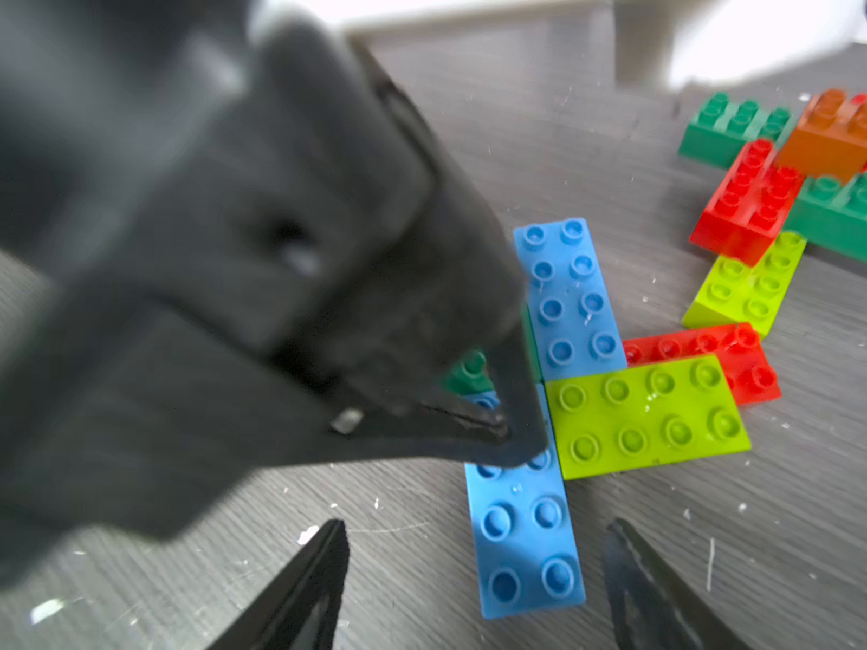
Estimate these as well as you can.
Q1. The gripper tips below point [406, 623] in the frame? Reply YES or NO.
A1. NO

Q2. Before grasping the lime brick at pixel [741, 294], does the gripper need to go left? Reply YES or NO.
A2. NO

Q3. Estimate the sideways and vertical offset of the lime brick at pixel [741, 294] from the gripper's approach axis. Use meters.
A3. 0.120 m to the right, then 0.025 m up

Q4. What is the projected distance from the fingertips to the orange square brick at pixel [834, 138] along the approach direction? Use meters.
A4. 0.123 m

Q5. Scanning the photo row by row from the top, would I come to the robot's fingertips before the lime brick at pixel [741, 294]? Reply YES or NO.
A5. NO

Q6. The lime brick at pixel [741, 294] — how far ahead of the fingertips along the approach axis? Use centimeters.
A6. 9.7 cm

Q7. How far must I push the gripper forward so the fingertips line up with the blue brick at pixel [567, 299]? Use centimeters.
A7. 7.4 cm

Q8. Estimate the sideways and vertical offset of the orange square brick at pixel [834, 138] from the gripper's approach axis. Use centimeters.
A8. 15.9 cm to the right, then 8.6 cm up

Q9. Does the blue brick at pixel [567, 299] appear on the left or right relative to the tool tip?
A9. right

